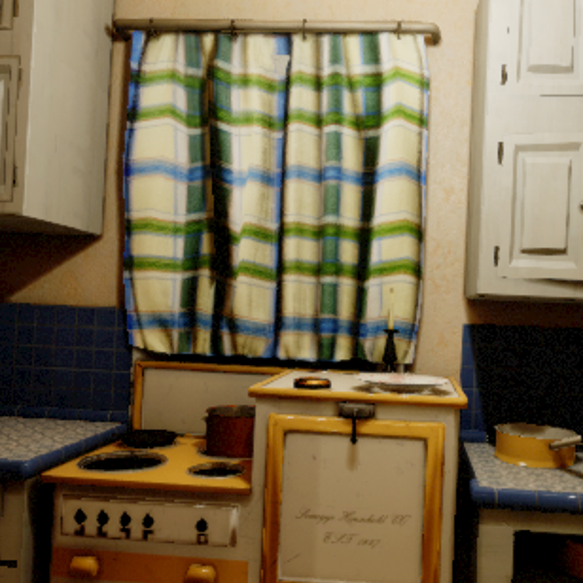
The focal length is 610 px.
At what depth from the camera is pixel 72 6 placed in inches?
90.4

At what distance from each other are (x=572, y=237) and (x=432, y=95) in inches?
35.0

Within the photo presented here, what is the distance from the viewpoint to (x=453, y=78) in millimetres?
2300

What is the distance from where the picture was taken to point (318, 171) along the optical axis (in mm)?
2350

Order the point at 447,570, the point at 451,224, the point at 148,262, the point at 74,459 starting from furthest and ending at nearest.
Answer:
the point at 148,262, the point at 451,224, the point at 74,459, the point at 447,570

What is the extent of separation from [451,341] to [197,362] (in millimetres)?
1017

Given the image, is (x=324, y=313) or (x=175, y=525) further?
(x=324, y=313)

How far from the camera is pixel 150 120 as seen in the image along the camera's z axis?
246 cm

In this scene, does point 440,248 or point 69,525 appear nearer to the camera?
point 69,525

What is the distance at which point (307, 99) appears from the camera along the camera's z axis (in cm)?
235

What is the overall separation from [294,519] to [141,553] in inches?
18.3

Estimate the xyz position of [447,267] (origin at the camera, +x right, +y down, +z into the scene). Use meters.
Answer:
(0.61, -0.09, 2.28)

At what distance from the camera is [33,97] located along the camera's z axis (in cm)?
210

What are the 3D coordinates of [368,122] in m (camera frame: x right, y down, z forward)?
(0.30, -0.64, 2.27)

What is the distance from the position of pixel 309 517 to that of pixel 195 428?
2.67ft

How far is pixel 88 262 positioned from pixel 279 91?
102 cm

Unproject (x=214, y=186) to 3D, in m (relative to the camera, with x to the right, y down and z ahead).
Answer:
(-0.27, -0.39, 2.34)

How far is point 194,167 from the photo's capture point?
2477mm

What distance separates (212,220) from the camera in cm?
245

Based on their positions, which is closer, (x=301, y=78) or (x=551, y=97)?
(x=551, y=97)

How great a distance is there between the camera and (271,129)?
2.41 metres

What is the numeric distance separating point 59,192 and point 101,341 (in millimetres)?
608

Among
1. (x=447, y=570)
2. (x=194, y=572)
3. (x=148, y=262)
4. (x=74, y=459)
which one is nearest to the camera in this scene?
(x=447, y=570)
